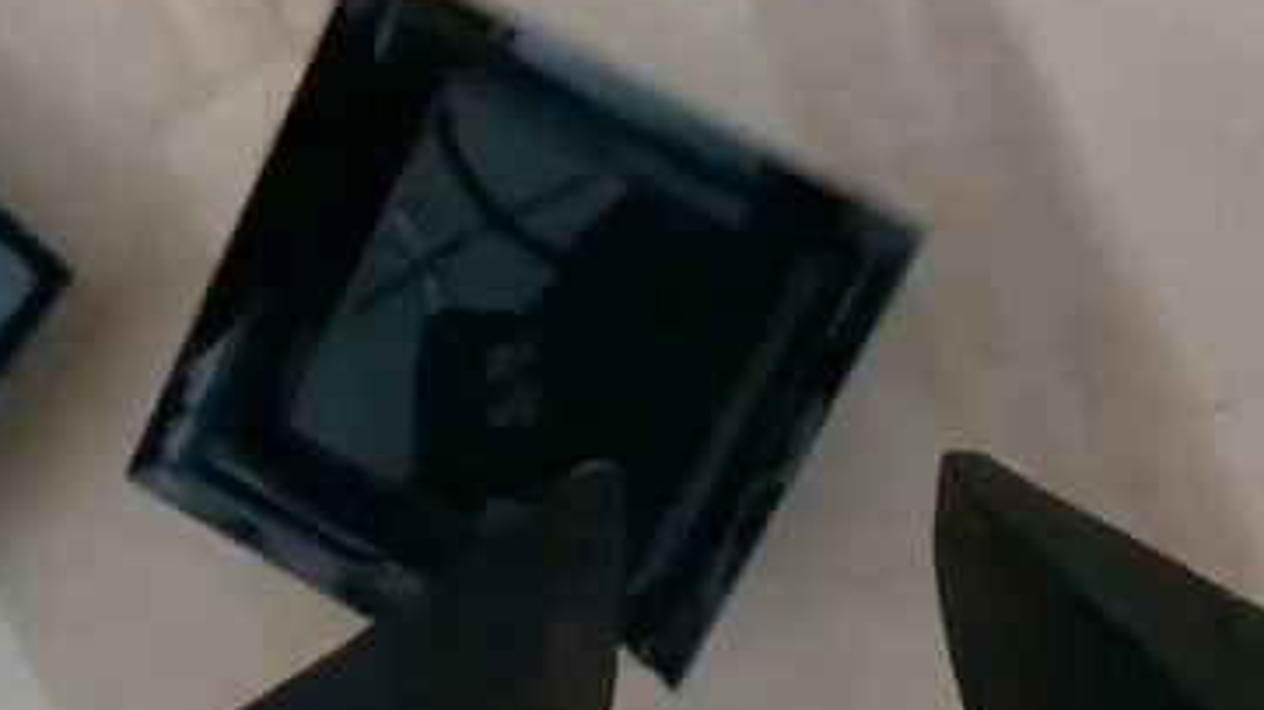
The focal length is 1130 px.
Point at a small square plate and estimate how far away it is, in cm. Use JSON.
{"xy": [540, 288], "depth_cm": 11.7}
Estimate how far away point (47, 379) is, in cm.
13.7
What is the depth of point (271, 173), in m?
0.118
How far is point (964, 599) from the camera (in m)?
0.094
